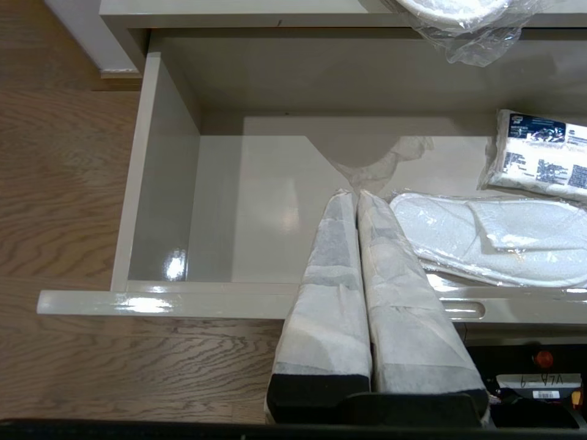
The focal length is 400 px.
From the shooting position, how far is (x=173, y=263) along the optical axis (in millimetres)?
481

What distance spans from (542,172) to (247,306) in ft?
1.34

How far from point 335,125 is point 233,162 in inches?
6.11

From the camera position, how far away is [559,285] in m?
0.44

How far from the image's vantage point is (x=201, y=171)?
56.5cm

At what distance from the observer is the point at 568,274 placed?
440mm

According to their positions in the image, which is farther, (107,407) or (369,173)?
(107,407)

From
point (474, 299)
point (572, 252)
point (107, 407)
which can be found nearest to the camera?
point (474, 299)

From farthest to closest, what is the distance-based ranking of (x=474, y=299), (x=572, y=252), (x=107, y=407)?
(x=107, y=407) > (x=572, y=252) > (x=474, y=299)

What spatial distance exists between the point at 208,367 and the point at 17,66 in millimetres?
988

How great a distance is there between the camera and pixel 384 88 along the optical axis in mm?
505

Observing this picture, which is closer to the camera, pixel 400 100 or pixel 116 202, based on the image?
pixel 400 100

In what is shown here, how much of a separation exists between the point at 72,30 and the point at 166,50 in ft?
2.18

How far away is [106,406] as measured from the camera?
0.86 meters

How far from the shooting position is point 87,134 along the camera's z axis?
1068 mm

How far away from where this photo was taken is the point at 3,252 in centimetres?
99.8

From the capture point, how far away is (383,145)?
560 mm

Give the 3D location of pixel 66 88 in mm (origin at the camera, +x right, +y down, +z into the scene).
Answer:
(-611, -354, 1115)

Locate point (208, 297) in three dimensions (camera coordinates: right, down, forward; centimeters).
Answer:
(-7.4, 6.9, 35.4)

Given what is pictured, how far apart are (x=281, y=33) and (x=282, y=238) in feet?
0.80

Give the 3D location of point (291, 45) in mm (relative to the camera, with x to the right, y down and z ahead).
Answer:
(-2, -186, 428)

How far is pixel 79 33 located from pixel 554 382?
117.6 centimetres

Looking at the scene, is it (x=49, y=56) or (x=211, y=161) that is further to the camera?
(x=49, y=56)
